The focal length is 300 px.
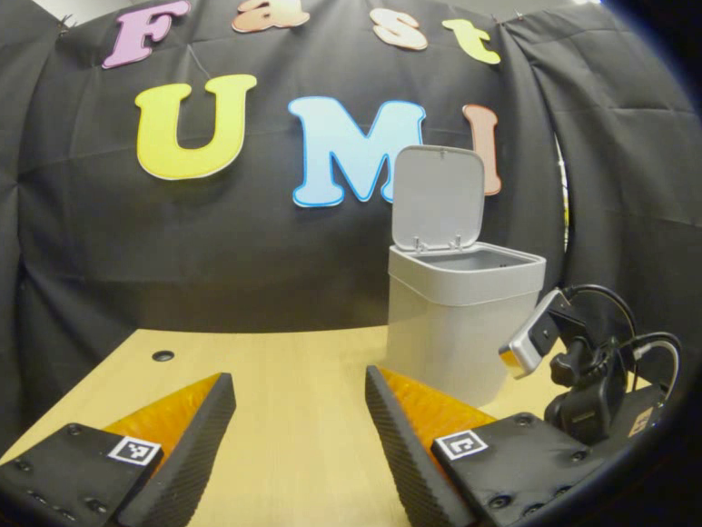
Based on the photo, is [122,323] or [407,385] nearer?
[407,385]

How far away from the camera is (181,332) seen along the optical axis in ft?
2.349

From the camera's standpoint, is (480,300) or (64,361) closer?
(480,300)

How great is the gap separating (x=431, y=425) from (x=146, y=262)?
0.810 meters

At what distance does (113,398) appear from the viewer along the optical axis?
0.373 metres

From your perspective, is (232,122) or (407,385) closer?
(407,385)

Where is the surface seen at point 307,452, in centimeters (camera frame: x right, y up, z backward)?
(-4.8, -33.3, -35.9)

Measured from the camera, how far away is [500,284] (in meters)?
0.371

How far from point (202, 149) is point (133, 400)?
698mm

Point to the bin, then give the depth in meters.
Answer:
[460,321], 0.375 meters

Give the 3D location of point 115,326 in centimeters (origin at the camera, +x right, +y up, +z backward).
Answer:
(-70.7, -24.1, -66.0)

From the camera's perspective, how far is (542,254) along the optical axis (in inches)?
38.22

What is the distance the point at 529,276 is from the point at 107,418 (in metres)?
0.758

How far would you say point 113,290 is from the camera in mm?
637

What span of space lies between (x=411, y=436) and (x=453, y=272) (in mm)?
306

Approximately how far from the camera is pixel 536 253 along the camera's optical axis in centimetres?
96.2

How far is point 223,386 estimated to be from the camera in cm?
11.9

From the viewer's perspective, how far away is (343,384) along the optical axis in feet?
1.832
